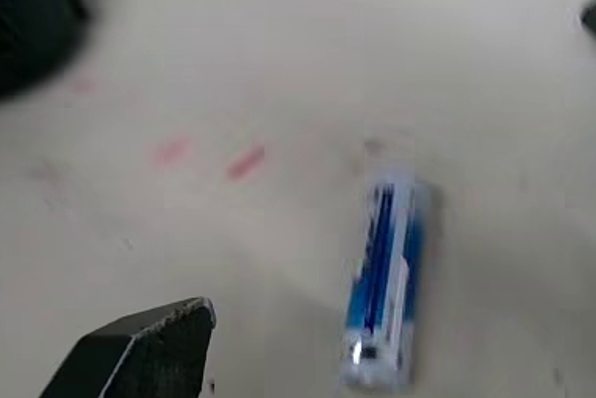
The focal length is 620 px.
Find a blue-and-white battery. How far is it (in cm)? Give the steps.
Position in the image: (376, 361)
Endpoints: (356, 276), (418, 284)
Span in the image = √((418 - 356)² + (284 - 276)²) = 63 px
True span ≈ 1.3 cm
Depth = focal length × true span / span in the image = 620 × 1.3 / 63 = 12.8 cm
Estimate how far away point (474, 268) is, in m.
0.143
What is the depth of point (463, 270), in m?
0.143
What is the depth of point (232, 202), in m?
0.153
